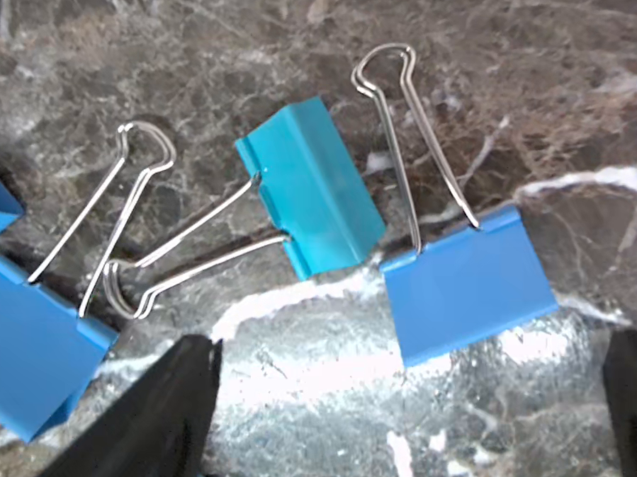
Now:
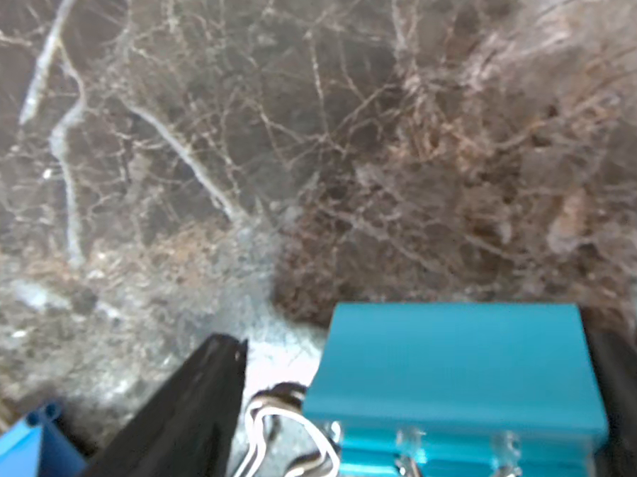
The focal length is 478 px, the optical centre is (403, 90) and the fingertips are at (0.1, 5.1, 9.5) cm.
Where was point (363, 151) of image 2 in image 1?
out of view
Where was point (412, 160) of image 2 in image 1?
out of view
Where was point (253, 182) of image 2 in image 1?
out of view
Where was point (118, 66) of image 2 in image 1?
out of view
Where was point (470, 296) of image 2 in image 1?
[262, 51]
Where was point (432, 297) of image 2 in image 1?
[240, 53]
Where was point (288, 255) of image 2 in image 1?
[152, 30]
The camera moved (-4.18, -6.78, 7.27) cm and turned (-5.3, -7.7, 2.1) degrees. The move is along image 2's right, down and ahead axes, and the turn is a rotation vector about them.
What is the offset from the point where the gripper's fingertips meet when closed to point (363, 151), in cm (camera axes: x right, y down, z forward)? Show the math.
Match in image 1: out of view, so can't triangulate
Depth by eye: about 10.2 cm
Right of the camera = (x - centre x) * depth / focal length = (363 - 403) * 10.2 / 478 = -0.9 cm
Down from the camera = (y - centre y) * depth / focal length = (151 - 90) * 10.2 / 478 = 1.3 cm
Offset = (right, down, depth) - fingertips = (-0.9, 1.3, 10.2) - (0.1, 5.1, 9.5) = (-1.0, -3.8, 0.7) cm
Between the fingers? no
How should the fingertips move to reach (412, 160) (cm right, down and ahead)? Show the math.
Match in image 1: out of view, so can't triangulate
Depth by eye: about 10.0 cm
Right of the camera = (x - centre x) * depth / focal length = (412 - 403) * 10.0 / 478 = 0.2 cm
Down from the camera = (y - centre y) * depth / focal length = (160 - 90) * 10.0 / 478 = 1.5 cm
Offset = (right, down, depth) - fingertips = (0.2, 1.5, 10.0) - (0.1, 5.1, 9.5) = (0.1, -3.6, 0.5) cm
Between the fingers? no
